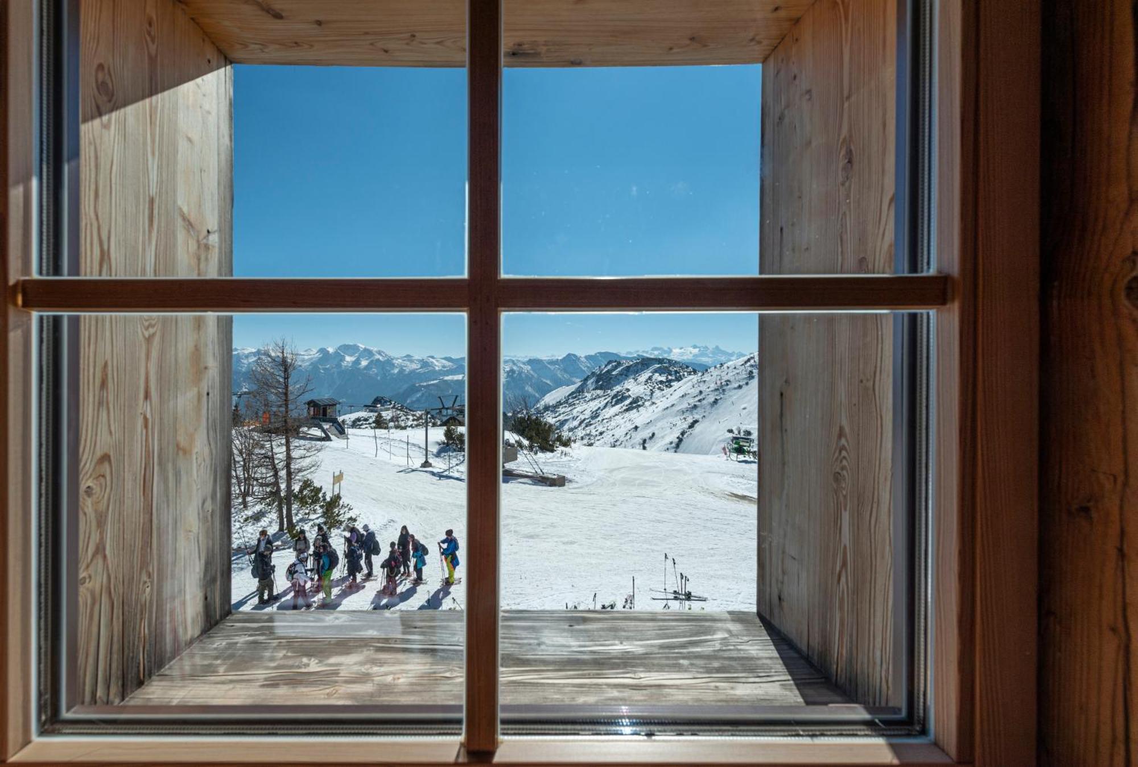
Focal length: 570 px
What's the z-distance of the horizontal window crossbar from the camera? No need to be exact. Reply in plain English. That's 0.51 m.
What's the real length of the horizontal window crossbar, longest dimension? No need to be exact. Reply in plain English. Roughly 0.82 m at its longest.
